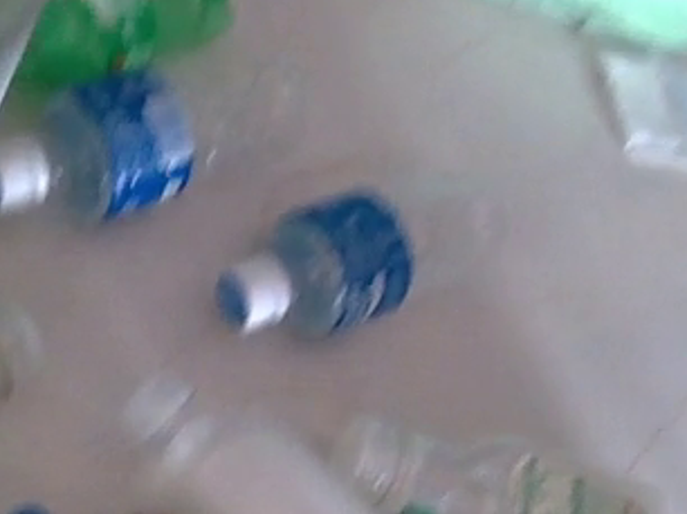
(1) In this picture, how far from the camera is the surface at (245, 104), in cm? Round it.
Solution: 43 centimetres
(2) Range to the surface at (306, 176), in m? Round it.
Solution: 0.50 metres
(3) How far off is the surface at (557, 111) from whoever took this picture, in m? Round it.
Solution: 0.64 metres
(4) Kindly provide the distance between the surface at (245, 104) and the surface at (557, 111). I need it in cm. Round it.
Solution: 29 centimetres
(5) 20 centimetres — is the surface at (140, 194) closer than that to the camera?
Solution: no
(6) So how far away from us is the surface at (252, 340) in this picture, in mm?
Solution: 437 millimetres
